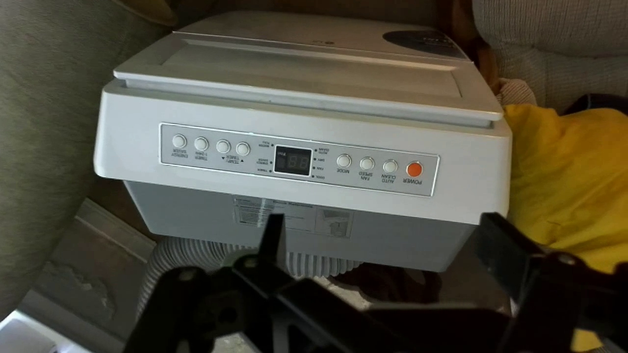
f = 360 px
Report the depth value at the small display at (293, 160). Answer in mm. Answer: Maybe 404 millimeters.
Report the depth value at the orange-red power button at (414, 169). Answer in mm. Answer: Maybe 393 millimeters.
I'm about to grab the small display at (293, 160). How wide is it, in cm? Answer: 4.0 centimeters or so.
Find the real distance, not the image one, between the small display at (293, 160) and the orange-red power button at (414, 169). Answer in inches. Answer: Roughly 5.3 inches in a straight line.
